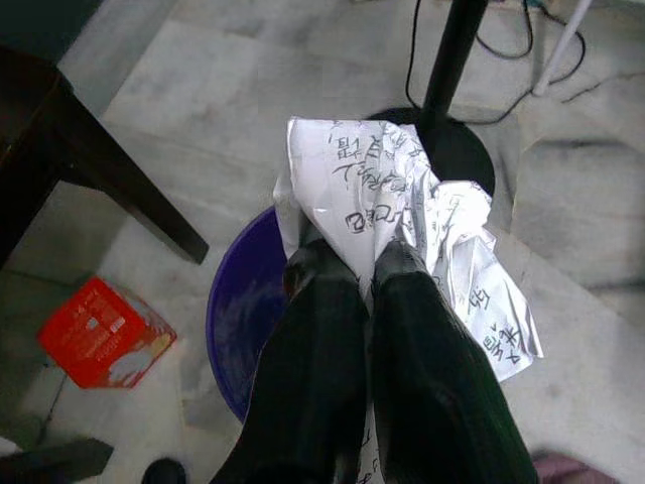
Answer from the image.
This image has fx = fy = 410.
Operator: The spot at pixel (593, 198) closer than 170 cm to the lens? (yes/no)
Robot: yes
